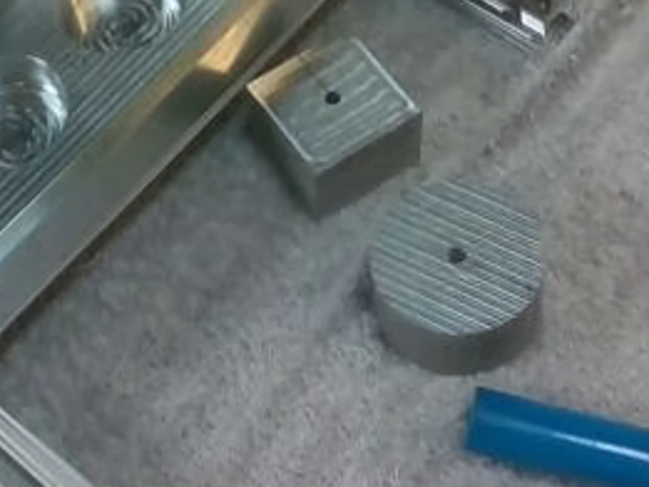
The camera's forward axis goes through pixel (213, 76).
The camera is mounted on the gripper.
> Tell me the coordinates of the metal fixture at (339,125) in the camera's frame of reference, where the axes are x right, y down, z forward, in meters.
(0.038, 0.014, 0.457)
